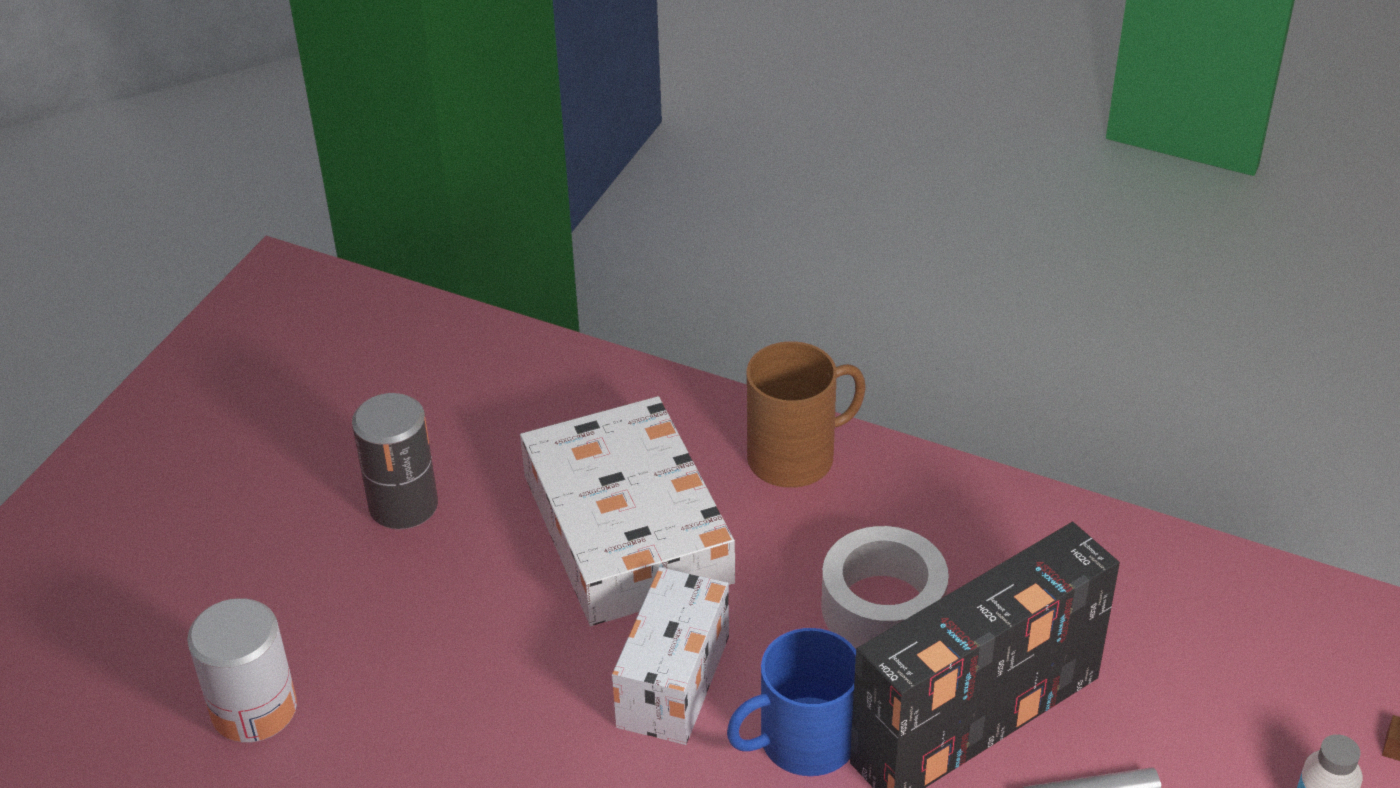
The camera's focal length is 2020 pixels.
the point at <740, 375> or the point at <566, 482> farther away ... the point at <740, 375>
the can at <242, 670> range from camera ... 1.7 m
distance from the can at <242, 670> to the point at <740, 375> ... 1.7 m
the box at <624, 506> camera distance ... 1.8 m
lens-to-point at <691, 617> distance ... 1.7 m
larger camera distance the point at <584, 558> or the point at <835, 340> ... the point at <835, 340>
